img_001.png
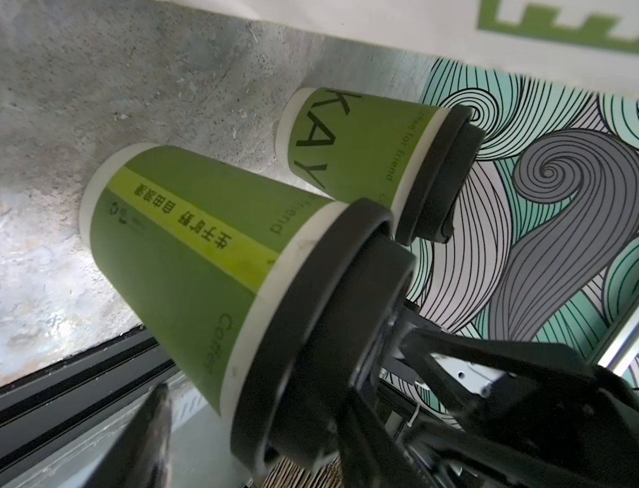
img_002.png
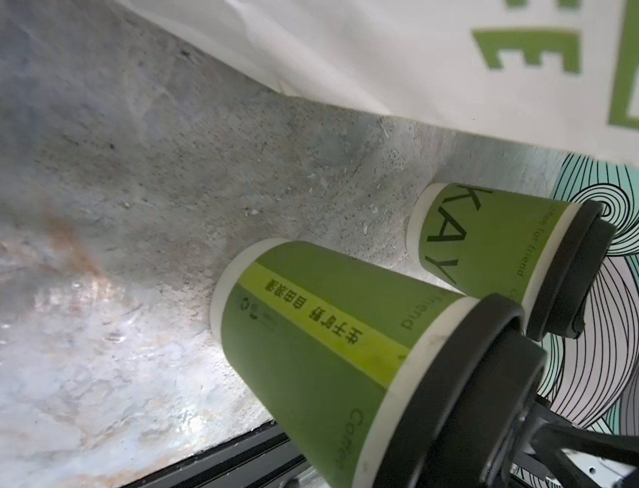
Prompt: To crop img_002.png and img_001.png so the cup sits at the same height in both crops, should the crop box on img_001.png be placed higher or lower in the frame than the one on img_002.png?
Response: higher

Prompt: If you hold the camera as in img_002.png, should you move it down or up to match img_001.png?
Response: down

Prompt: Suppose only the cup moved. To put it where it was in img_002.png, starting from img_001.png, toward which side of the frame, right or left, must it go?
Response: right

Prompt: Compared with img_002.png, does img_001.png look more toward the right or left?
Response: right

